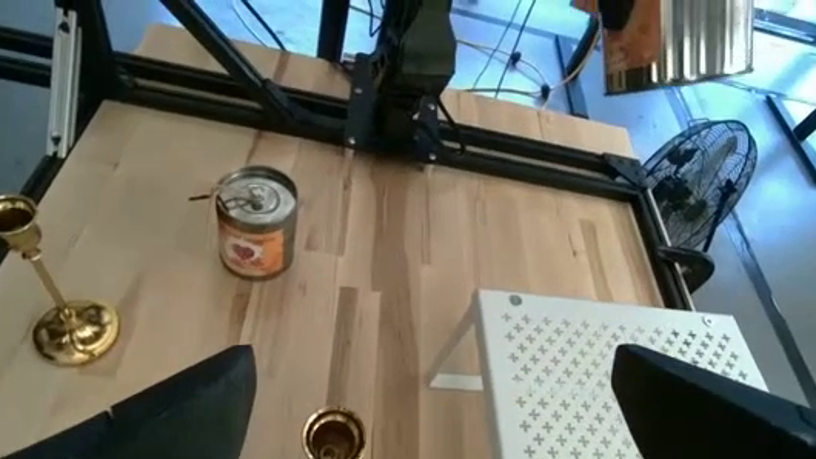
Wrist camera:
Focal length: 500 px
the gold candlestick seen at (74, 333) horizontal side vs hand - Left
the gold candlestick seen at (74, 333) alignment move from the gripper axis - 29 centimeters to the left, 14 centimeters down
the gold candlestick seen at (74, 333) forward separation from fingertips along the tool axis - 29 centimeters
